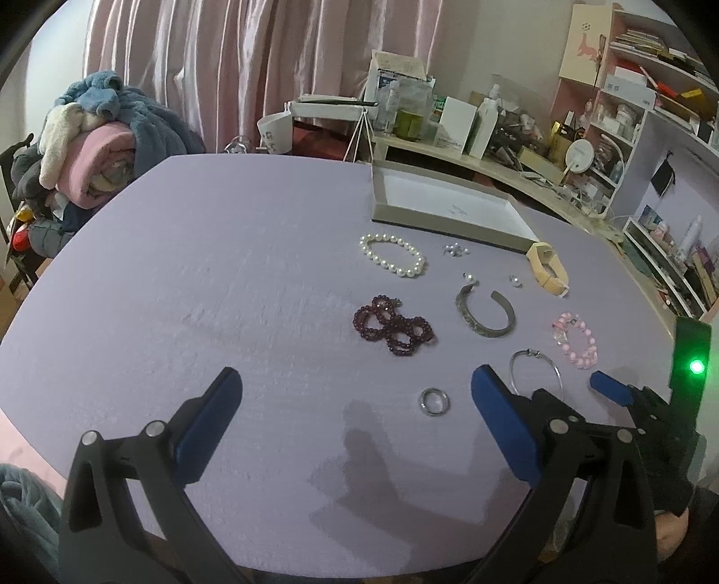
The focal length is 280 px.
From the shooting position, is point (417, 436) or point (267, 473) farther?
point (417, 436)

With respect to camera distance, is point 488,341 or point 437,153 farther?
point 437,153

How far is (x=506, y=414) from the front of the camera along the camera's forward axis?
7.8 cm

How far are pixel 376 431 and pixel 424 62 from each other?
1202 millimetres

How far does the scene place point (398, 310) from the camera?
0.820 feet

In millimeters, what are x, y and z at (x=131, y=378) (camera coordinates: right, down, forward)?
(-176, 66, 152)

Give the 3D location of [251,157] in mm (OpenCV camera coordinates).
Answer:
(-212, -272, 471)

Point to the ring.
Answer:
(434, 401)

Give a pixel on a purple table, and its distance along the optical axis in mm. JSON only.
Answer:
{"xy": [224, 279], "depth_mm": 241}

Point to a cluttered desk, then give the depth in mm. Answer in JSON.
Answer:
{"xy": [449, 135], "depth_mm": 800}

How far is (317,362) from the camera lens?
0.200m

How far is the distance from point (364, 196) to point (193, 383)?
341 mm

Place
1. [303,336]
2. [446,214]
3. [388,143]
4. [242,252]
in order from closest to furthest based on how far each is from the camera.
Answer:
1. [303,336]
2. [242,252]
3. [446,214]
4. [388,143]

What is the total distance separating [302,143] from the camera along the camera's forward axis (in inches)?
28.80

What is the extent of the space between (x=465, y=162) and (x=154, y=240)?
862 millimetres

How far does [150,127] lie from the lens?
0.582m

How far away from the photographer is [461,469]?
0.504 ft

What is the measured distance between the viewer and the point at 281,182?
39.9cm

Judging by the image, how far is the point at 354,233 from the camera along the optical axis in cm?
32.3

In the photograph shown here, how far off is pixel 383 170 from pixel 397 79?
1.750 ft
